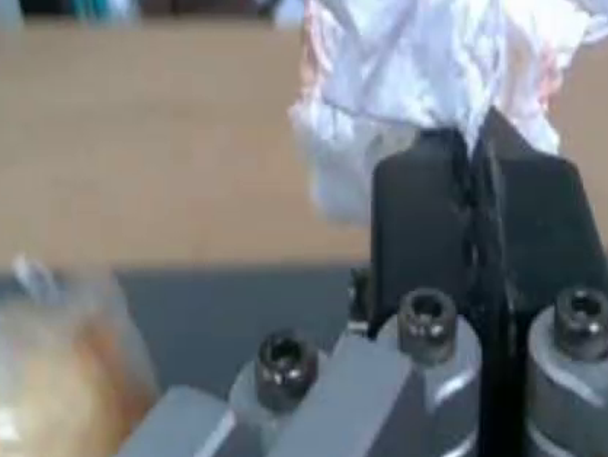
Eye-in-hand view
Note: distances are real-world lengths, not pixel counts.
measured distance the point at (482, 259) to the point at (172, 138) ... 37 cm
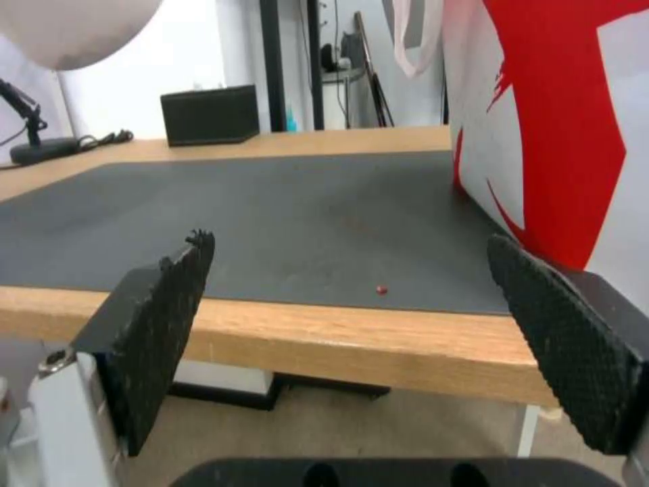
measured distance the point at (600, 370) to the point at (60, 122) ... 129 cm
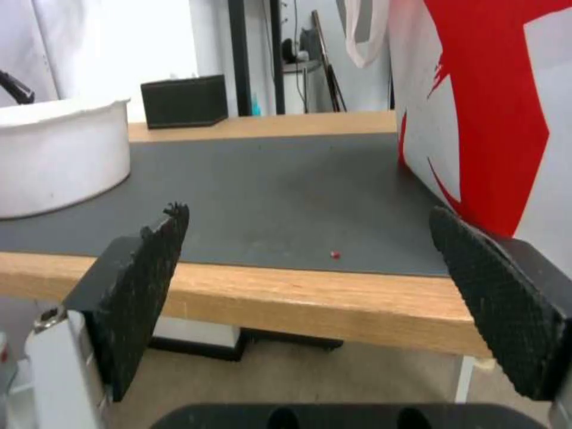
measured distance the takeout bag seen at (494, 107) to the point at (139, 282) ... 22 cm
